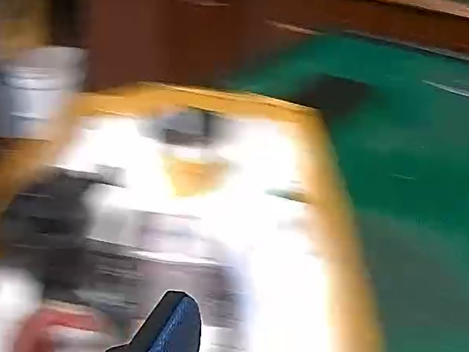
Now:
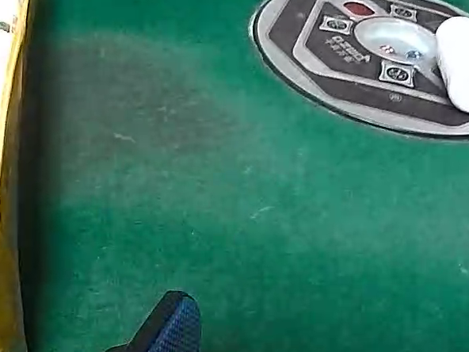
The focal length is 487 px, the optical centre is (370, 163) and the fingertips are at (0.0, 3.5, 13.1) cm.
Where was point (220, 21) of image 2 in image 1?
[462, 211]
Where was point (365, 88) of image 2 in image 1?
out of view
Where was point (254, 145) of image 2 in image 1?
out of view
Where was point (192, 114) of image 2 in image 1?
[452, 296]
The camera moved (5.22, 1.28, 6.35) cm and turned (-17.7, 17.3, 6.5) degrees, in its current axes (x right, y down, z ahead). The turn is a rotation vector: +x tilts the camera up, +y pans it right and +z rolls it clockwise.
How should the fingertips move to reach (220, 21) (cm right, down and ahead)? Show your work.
In image 1: (462, 211)
Lens distortion: too large to triangulate
Depth ≈ 28.8 cm
Right of the camera ≈ -9.4 cm
Down from the camera ≈ -8.9 cm
Offset = (right, down, depth) − fingertips = (-9.4, -8.9, 28.8) − (0.0, 3.5, 13.1) = (-9.4, -12.4, 15.7) cm
Is that point where the fingertips would close? no
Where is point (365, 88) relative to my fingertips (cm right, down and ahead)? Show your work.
In image 1: out of view, so can't triangulate
Depth ≈ 26.7 cm
Right of the camera = (x − centre x) × depth ÷ focal length = (365 − 370) × 26.7 ÷ 487 = -0.3 cm
Down from the camera = (y − centre y) × depth ÷ focal length = (88 − 163) × 26.7 ÷ 487 = -4.1 cm
Offset = (right, down, depth) − fingertips = (-0.3, -4.1, 26.7) − (0.0, 3.5, 13.1) = (-0.3, -7.6, 13.6) cm
Is that point where the fingertips would close? no
